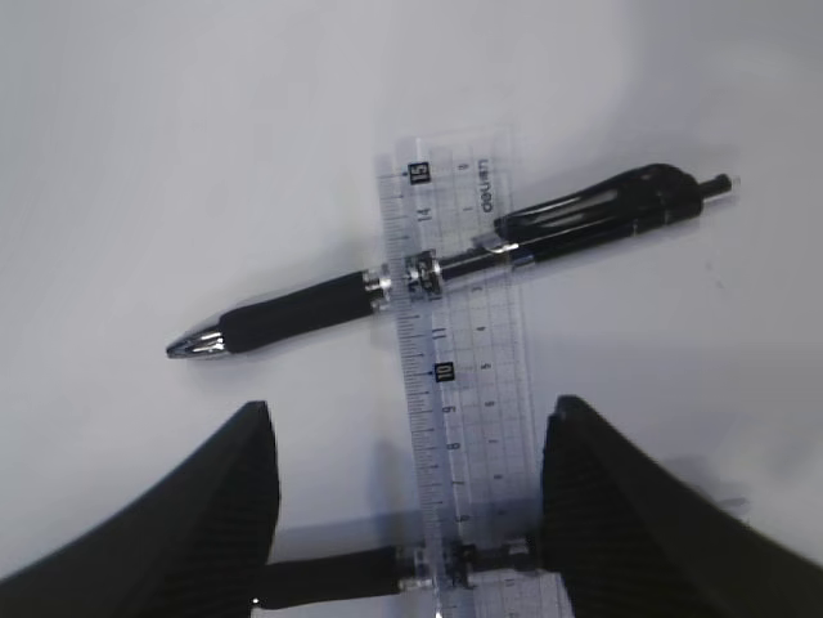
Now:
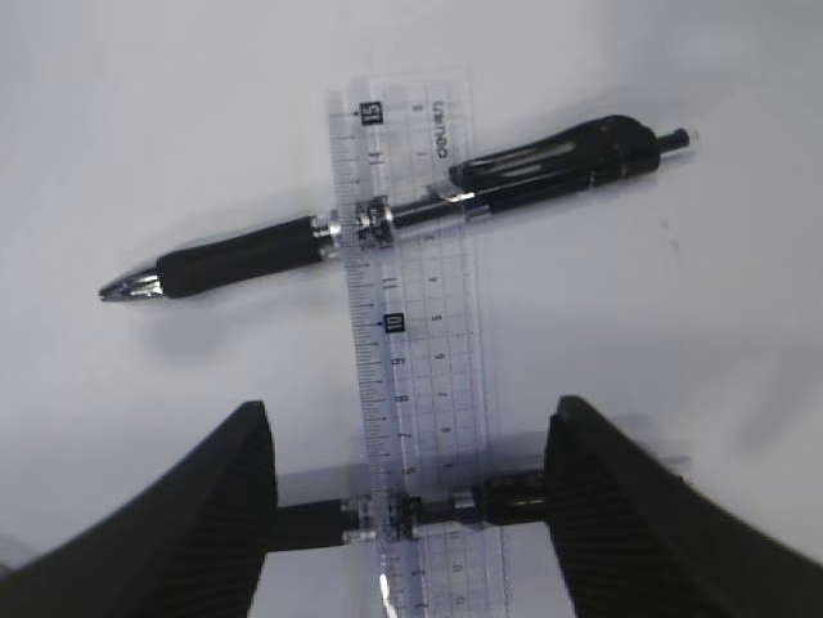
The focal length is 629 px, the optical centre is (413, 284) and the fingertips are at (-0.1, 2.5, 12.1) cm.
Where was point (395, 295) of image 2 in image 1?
[444, 345]
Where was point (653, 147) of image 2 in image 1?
[696, 193]
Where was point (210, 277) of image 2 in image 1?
[268, 332]
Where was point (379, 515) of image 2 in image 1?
[435, 563]
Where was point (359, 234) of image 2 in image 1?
[408, 287]
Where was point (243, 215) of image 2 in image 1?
[299, 272]
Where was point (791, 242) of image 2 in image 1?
out of view
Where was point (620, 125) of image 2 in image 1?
[662, 173]
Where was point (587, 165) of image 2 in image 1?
[629, 213]
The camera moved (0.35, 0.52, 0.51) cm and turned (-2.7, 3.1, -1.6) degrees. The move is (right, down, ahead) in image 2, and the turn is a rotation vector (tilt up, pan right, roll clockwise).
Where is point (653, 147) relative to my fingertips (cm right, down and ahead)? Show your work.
Same point in image 1: (696, 193)
Lens distortion: small
Corrected for the turn = (696, 193) rotated by (2.7, -3.1, 1.6) degrees = (661, 172)
Shift in y = 172 - 147 = 25 px
Pixels from centre = 172 - 284 = -112 px
Depth = (focal length · move down - pixels from centre · move ahead) / shift = (629 · 0.52 - (-112) · 0.51) / 25 = (327.08 - (-57.12)) / 25 = 384.2 / 25 = 15.4 cm
Right of the camera = (x - centre x) · depth / focal length = (653 - 413) · 15.4 / 629 = 5.9 cm
Down from the camera = (y - centre y) · depth / focal length = (147 - 284) · 15.4 / 629 = -3.4 cm
From the fingertips = (right, down, depth) - fingertips = (5.9, -3.4, 15.4) - (-0.1, 2.5, 12.1) = (6.0, -5.9, 3.3) cm
If I closed now, would that point be between the fingertips? no
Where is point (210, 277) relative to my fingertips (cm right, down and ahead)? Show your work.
Same point in image 1: (268, 332)
Lens distortion: small
Corrected for the turn = (268, 332) rotated by (2.7, -3.1, 1.6) degrees = (231, 298)
Shift in x = 231 - 210 = 21 px
Pixels from centre = 231 - 413 = -182 px
Depth = (focal length · move right - pixels from centre · move ahead) / shift = (629 · 0.35 - (-182) · 0.51) / 21 = (220.15 - (-92.82)) / 21 = 312.97 / 21 = 14.9 cm
Right of the camera = (x - centre x) · depth / focal length = (210 - 413) · 14.9 / 629 = -4.8 cm
Down from the camera = (y - centre y) · depth / focal length = (277 - 284) · 14.9 / 629 = -0.2 cm
From the fingertips = (right, down, depth) - fingertips = (-4.8, -0.2, 14.9) - (-0.1, 2.5, 12.1) = (-4.7, -2.7, 2.8) cm
If I closed now, would that point be between the fingertips? no
